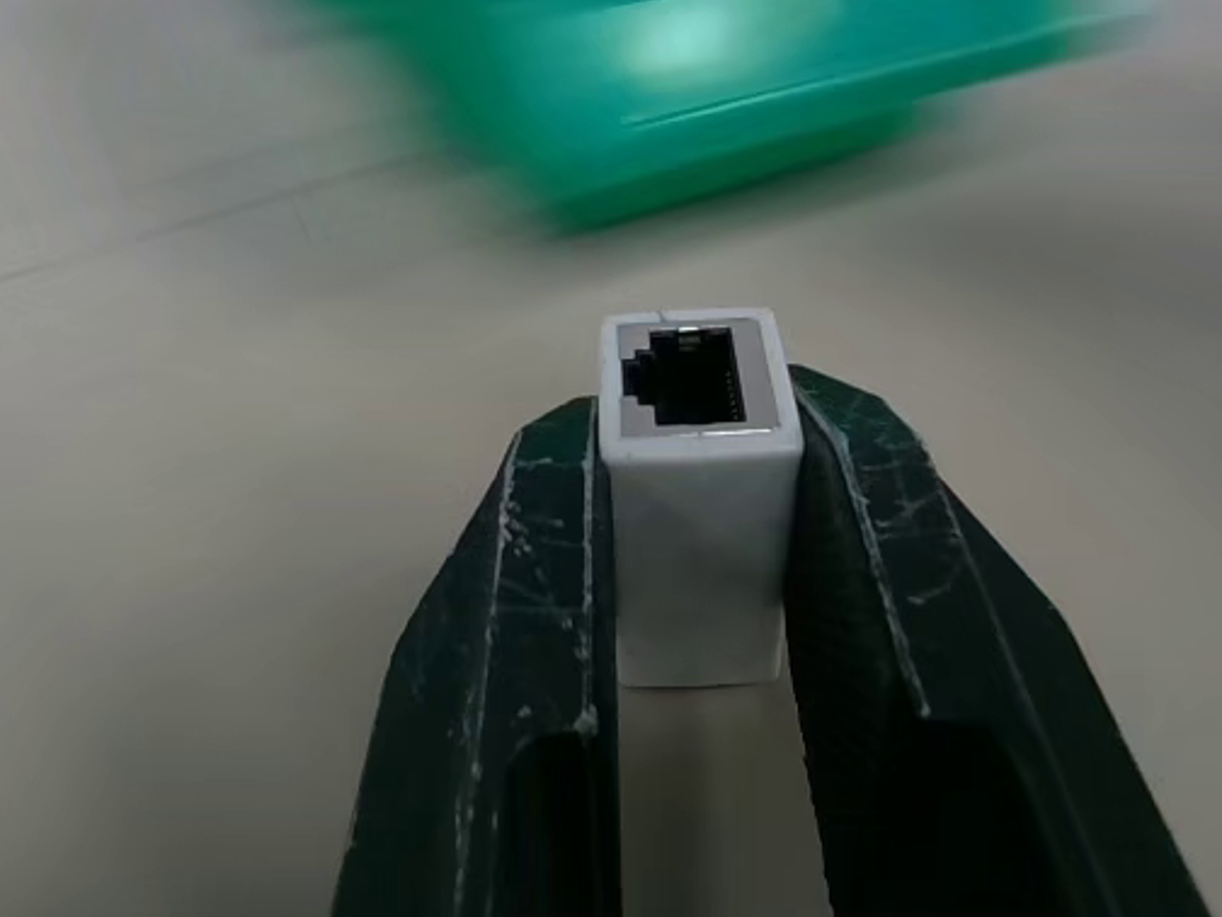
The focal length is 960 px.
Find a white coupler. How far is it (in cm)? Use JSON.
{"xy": [697, 508], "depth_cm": 8.3}
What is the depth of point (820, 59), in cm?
16.3
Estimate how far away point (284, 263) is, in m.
0.167
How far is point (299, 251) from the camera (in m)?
0.170
